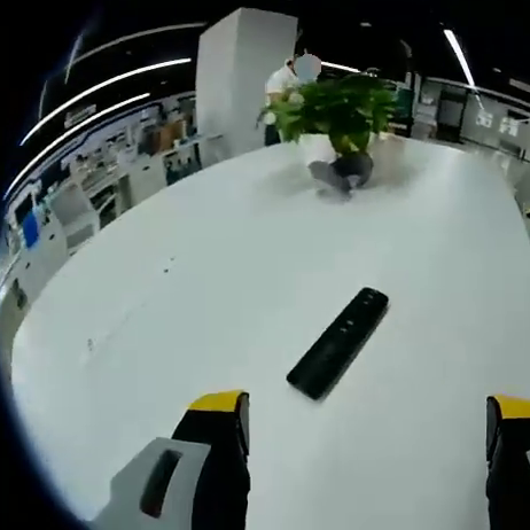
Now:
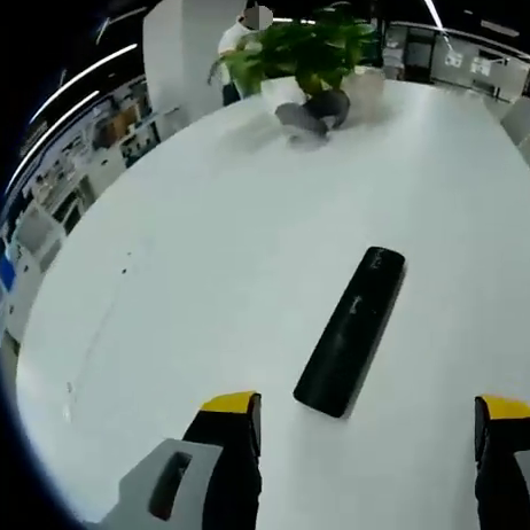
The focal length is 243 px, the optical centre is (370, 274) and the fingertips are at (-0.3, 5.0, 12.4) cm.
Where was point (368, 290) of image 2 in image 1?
[357, 317]
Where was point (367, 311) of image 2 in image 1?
[353, 331]
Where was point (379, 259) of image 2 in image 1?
[368, 297]
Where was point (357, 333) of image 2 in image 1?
[344, 345]
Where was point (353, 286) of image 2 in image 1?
[346, 313]
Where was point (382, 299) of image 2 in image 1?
[366, 325]
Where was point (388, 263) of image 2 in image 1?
[375, 300]
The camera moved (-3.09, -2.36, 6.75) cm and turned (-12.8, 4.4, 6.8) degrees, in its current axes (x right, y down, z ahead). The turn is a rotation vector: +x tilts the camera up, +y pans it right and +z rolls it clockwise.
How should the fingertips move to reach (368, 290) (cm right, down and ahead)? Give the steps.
Same point in image 1: (357, 317)
Lens distortion: small
With the camera's turn undone = (357, 317) rotated by (12.8, -4.4, -6.8) degrees = (340, 265)
Disparity in x = 340 − 368 = -28 px
Pixels from centre = 340 − 370 = -30 px
Depth = (focal length × move right − pixels from centre × move ahead) / disparity = (243 × (-3.09) − (-30) × 6.75) / (-28) = (-750.87 − (-202.5)) / (-28) = -548.37 / (-28) = 19.6 cm
Right of the camera = (x − centre x) × depth / focal length = (368 − 370) × 19.6 / 243 = -0.2 cm
Down from the camera = (y − centre y) × depth / focal length = (290 − 274) × 19.6 / 243 = 1.3 cm
Offset = (right, down, depth) − fingertips = (-0.2, 1.3, 19.6) − (-0.3, 5.0, 12.4) = (0.1, -3.7, 7.2) cm
Between the fingers? no
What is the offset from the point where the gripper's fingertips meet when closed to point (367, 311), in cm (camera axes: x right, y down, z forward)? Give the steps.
Same point in image 1: (353, 331)
Lens distortion: small
With the camera's turn undone = (353, 331) rotated by (12.8, -4.4, -6.8) degrees = (338, 279)
Disparity in y = 279 − 311 = -32 px
Pixels from centre = 279 − 274 = 5 px
Depth = (focal length × move down − pixels from centre × move ahead) / disparity = (243 × (-2.36) − 5 × 6.75) / (-32) = (-573.48 − 33.75) / (-32) = -607.23 / (-32) = 19.0 cm
Right of the camera = (x − centre x) × depth / focal length = (367 − 370) × 19.0 / 243 = -0.2 cm
Down from the camera = (y − centre y) × depth / focal length = (311 − 274) × 19.0 / 243 = 2.9 cm
Offset = (right, down, depth) − fingertips = (-0.2, 2.9, 19.0) − (-0.3, 5.0, 12.4) = (0.1, -2.1, 6.6) cm
Between the fingers? no
